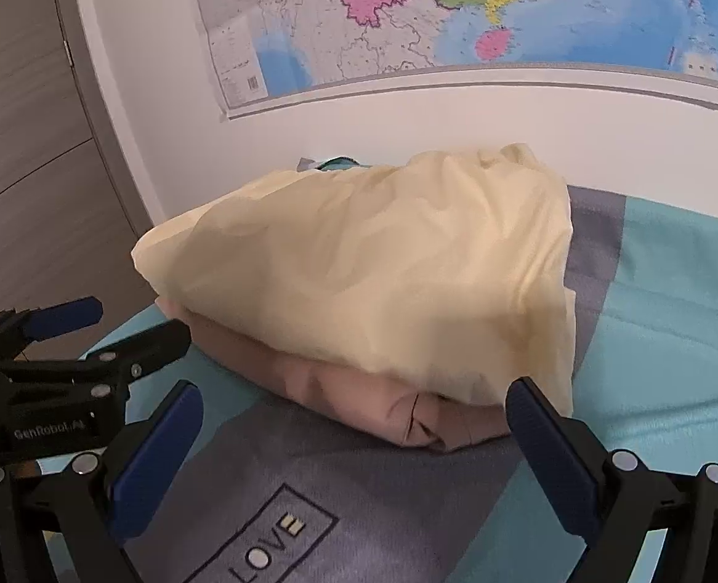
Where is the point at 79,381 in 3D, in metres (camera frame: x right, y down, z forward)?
(-0.094, 0.031, 0.101)

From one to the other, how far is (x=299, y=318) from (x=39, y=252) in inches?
45.85

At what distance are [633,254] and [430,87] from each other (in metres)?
0.24

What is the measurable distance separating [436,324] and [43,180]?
1.22m

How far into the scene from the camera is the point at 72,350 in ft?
3.33

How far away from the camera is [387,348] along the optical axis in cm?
16.2

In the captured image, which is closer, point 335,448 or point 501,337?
point 501,337

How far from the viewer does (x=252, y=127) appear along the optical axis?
0.54 m

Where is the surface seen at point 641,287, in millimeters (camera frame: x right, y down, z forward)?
(212, -2, 229)

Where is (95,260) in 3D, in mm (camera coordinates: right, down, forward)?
(-853, -98, 1021)

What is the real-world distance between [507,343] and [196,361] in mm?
232

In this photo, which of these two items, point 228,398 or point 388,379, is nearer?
point 388,379

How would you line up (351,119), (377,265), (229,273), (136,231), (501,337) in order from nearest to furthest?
(501,337) → (377,265) → (229,273) → (351,119) → (136,231)

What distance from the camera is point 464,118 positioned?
321 mm

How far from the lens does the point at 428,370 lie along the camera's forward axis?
15.4cm

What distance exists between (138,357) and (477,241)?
15.7 cm

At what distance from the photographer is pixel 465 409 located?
0.16m

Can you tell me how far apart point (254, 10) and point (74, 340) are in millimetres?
1153

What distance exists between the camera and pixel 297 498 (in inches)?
6.76

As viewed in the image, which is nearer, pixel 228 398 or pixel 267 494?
pixel 267 494

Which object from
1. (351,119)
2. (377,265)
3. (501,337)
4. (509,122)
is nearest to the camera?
(501,337)

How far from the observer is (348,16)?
1.075ft

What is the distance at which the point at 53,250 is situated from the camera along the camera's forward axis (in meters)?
0.89
